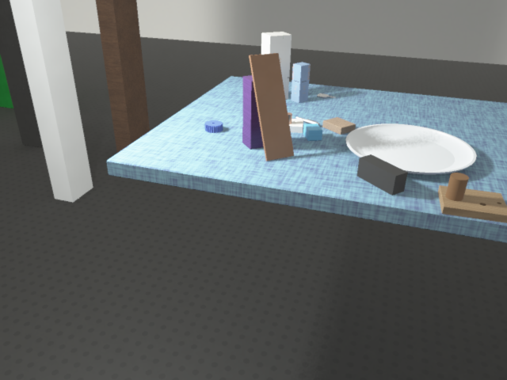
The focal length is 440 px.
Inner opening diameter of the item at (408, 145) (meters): 0.217
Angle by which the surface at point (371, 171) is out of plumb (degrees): 0
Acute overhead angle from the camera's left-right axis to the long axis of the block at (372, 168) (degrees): 58
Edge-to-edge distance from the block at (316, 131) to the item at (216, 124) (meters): 0.163
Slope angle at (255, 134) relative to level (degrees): 90
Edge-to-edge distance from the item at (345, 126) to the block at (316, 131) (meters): 0.037
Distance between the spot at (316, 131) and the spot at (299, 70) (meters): 0.250
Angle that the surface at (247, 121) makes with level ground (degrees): 90
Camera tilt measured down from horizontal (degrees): 28
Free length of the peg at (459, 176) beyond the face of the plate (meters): 0.034
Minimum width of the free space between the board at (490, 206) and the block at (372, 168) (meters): 0.051
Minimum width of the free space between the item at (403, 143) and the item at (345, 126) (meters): 0.022
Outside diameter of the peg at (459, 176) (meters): 0.024
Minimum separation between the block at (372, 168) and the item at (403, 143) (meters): 0.009
